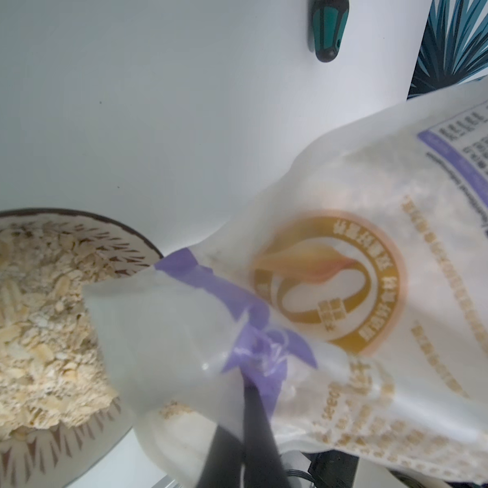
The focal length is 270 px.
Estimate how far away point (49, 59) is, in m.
0.120
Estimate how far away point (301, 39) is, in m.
0.243
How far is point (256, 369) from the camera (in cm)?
8.4
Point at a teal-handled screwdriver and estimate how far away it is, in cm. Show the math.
Location: (329, 38)
Opposite edges: (312, 31), (343, 31)
Size in the image = 343 − 312 = 31 px
Physical size ≈ 2.6 cm
Distance = focal length × physical size ÷ size in the image = 270 × 2.6 ÷ 31 = 22.6 cm
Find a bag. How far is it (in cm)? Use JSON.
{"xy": [400, 292], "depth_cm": 8.4}
